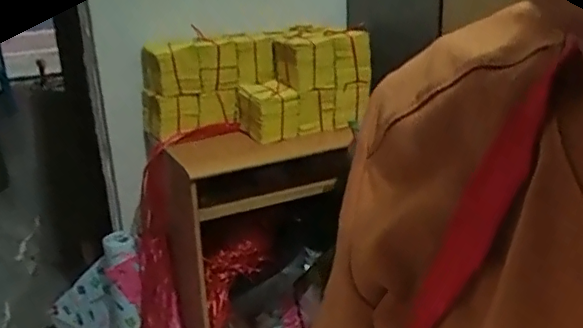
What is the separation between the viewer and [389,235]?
8.88 inches

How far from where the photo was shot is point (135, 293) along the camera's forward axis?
6.643 ft

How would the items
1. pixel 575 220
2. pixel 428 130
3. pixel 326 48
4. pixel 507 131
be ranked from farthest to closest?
1. pixel 326 48
2. pixel 428 130
3. pixel 507 131
4. pixel 575 220

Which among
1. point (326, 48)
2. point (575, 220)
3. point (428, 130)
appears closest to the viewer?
point (575, 220)

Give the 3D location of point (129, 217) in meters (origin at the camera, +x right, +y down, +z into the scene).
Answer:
(-0.591, 0.195, 2.113)

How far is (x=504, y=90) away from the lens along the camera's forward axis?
19.8cm

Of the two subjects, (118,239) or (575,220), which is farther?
(118,239)

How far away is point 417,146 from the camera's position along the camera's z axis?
228 millimetres

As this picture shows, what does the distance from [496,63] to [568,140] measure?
0.167ft

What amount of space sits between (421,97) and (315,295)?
1.962 metres

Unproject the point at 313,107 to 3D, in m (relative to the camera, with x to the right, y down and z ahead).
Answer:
(0.068, -0.174, 1.785)

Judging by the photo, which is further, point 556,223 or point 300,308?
point 300,308

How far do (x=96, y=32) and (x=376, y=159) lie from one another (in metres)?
1.891

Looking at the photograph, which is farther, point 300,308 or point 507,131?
point 300,308

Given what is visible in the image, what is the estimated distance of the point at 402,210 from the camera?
22.4 centimetres

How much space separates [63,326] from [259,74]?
1.199m

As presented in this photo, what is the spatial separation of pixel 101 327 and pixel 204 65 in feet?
3.584

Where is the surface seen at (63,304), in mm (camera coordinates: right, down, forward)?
(-834, 514, 2119)

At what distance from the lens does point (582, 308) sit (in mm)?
149

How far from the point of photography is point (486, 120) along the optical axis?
201 mm

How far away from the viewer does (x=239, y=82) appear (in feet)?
6.067

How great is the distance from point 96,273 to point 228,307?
517 mm

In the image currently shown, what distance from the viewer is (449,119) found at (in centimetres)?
21.6
